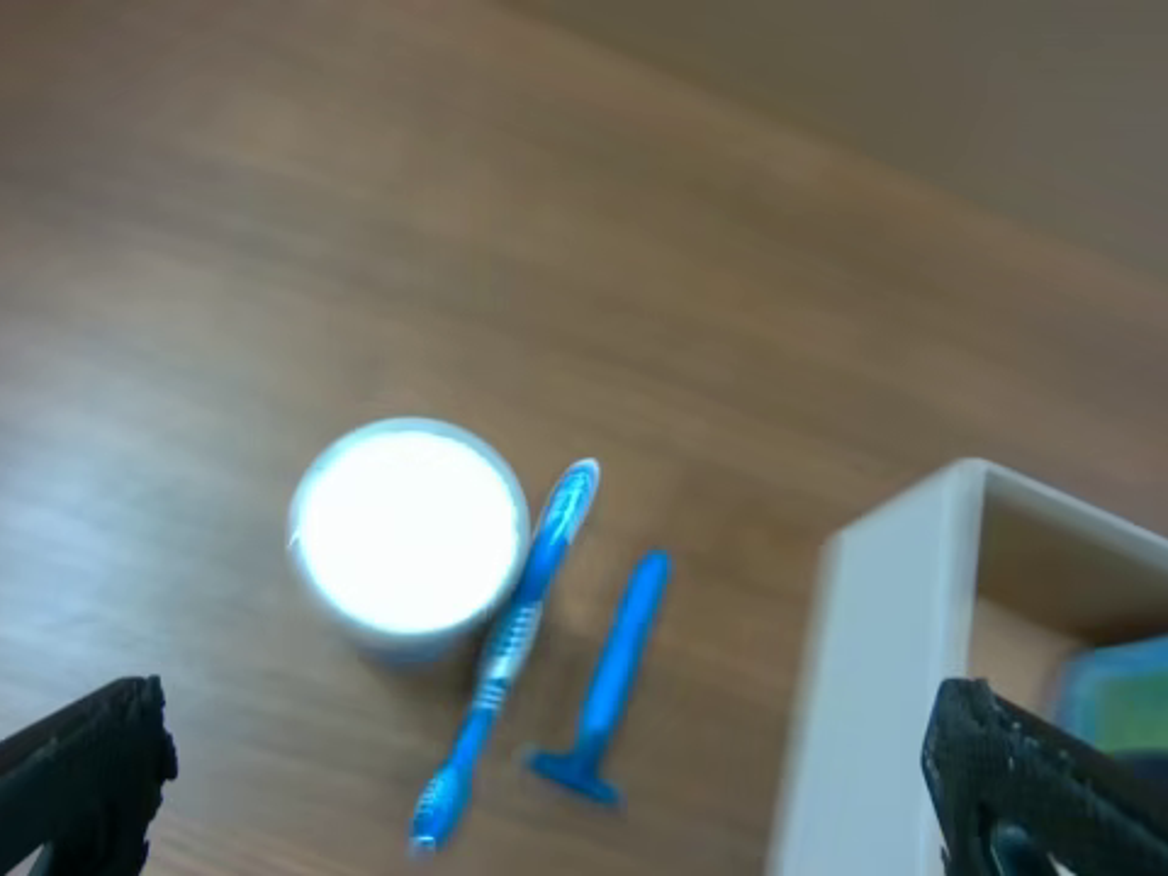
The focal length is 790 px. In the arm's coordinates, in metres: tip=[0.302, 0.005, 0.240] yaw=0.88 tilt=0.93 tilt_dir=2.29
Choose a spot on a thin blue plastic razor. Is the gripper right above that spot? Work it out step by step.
Thin blue plastic razor: at (568, 767)
Where the gripper would land: (411, 795)
Offset right in the picture ~ 0.064 m
Offset up in the picture ~ 0.012 m
Picture right, in the arm's axes = (cos(yaw), sin(yaw)) = (cos(0.88), sin(0.88)) = (0.637, 0.771)
Picture up, in the arm's axes = (-sin(yaw), cos(yaw)) = (-0.771, 0.637)
Move = offset right * picture right + offset up * picture up = 0.064 * (0.637, 0.771) + 0.012 * (-0.771, 0.637) = (0.032, 0.057) m
Goal = tip + move = (0.302, 0.005) + (0.032, 0.057) = (0.334, 0.062) m
Distance to move = sqrt(0.032**2 + 0.057**2) = 0.065 m
Lined up (within 0.02 m)? 0.065 >= 0.02, so no
